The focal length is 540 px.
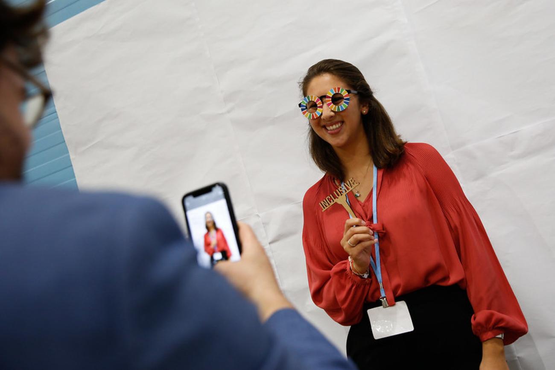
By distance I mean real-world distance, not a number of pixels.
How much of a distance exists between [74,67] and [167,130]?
2.38ft

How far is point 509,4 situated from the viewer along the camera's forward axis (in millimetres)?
2240

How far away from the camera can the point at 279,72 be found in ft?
8.46

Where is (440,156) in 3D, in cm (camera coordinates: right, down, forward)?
(57, -10, 190)

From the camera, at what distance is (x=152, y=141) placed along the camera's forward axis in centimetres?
287

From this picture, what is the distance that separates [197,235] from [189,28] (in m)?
2.05

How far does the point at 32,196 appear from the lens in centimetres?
38

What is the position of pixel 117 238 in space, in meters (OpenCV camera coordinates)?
(-0.11, 0.04, 0.37)

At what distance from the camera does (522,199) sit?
2225mm

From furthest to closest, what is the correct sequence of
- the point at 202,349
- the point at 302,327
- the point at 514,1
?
the point at 514,1 → the point at 302,327 → the point at 202,349

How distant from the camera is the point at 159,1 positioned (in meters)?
2.85

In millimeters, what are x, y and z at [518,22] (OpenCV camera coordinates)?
(997, -672, 2227)

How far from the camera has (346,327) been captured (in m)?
2.44

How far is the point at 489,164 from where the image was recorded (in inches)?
89.1

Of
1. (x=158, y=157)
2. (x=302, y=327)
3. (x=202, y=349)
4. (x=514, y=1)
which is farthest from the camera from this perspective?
(x=158, y=157)

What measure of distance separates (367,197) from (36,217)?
5.32 ft

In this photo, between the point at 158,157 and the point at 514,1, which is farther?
the point at 158,157

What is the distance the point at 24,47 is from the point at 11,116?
7 centimetres

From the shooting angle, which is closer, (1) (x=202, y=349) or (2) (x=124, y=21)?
(1) (x=202, y=349)

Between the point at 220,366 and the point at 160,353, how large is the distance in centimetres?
4

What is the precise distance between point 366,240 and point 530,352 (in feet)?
3.32

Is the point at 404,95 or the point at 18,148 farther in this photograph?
the point at 404,95

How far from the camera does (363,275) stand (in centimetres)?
182
